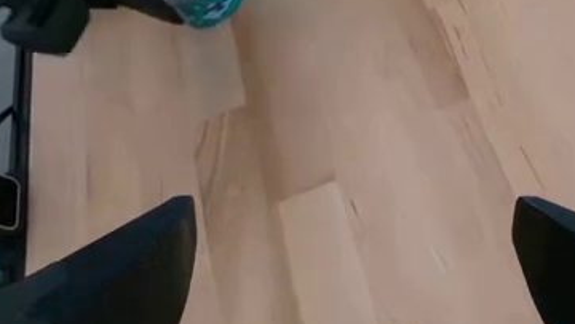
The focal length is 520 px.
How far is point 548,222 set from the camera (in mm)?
92

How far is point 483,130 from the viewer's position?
0.966 feet

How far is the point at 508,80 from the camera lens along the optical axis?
0.298 meters

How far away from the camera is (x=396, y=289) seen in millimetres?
283

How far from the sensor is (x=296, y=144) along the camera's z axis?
1.114 feet

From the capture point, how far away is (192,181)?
1.184 feet

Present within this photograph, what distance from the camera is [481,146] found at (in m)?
0.292

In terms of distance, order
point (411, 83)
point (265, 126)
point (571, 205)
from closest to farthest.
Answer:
point (571, 205) → point (411, 83) → point (265, 126)

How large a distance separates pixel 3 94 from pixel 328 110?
318mm

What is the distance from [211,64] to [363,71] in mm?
120

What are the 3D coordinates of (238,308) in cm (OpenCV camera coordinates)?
(-2.8, 8.6, 31.6)

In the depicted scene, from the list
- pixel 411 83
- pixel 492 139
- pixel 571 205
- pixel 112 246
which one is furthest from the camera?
pixel 411 83

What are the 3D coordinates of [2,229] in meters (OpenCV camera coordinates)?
(-0.203, 0.047, 0.383)

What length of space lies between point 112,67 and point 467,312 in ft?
1.078

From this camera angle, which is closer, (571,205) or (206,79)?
(571,205)

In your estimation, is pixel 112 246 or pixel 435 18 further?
pixel 435 18

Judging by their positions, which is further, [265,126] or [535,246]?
[265,126]

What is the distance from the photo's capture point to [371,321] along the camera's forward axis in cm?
28.3

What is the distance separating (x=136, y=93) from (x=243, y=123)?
10.5cm

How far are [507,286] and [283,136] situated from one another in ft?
0.532

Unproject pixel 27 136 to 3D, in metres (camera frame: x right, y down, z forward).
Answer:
(-0.216, -0.022, 0.442)

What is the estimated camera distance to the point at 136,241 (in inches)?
3.32

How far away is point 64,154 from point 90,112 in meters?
0.038
